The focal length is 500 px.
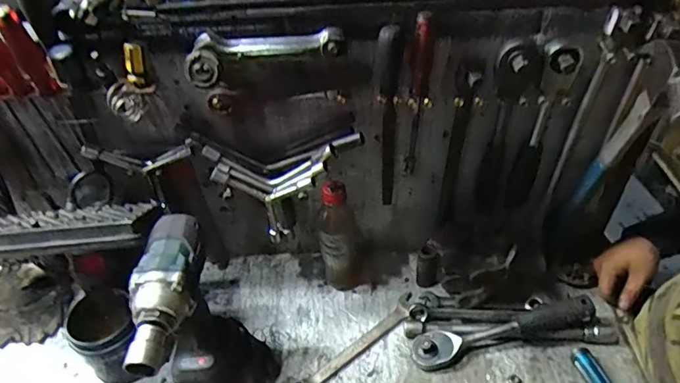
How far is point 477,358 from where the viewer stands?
0.654 m

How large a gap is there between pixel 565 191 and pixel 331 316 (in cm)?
37.3

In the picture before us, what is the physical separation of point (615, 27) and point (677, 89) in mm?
106

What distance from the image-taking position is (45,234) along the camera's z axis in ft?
1.699

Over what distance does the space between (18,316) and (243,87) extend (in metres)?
0.488

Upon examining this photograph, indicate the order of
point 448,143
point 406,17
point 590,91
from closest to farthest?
point 406,17 → point 590,91 → point 448,143

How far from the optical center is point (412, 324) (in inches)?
26.98

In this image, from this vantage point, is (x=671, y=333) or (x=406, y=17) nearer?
(x=406, y=17)

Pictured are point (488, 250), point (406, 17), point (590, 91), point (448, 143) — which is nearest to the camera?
point (406, 17)

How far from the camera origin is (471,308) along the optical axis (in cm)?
69.8

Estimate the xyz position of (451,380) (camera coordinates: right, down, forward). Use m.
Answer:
(0.143, 0.243, 0.639)

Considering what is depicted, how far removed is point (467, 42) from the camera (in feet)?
1.770

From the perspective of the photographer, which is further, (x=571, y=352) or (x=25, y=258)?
(x=25, y=258)

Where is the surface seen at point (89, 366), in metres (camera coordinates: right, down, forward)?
(-0.340, 0.238, 0.675)

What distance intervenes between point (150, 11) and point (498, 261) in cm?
54.4

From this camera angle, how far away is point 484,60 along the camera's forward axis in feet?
1.811

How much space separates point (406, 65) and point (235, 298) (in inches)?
16.91

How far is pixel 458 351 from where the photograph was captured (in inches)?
25.28

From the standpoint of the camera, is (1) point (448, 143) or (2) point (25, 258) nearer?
(1) point (448, 143)

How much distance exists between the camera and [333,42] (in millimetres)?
511

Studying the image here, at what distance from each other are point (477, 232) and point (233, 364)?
0.372 m

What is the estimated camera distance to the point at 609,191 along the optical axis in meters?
0.703

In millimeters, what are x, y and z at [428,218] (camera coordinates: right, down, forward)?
(132, 41, 744)
